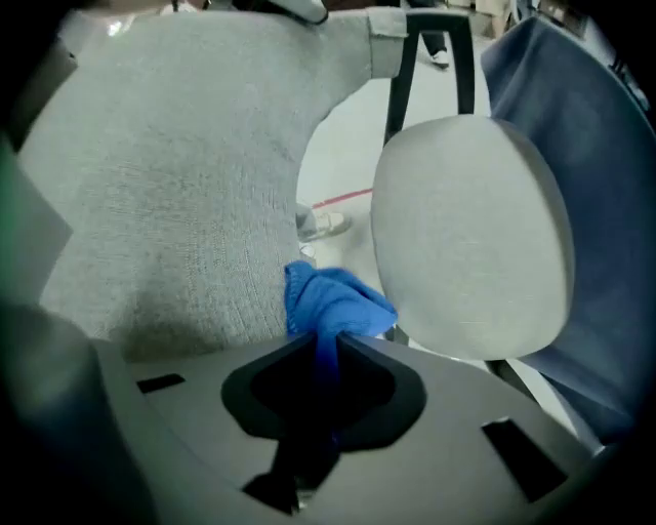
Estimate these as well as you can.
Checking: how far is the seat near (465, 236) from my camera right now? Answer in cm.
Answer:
15 centimeters
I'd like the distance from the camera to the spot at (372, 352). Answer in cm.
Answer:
8 centimeters
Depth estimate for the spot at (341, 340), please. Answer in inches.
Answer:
4 inches
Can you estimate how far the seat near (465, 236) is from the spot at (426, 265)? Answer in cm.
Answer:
6 centimeters
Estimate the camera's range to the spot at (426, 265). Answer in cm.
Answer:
18 centimeters
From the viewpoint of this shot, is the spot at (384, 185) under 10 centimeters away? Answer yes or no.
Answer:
No
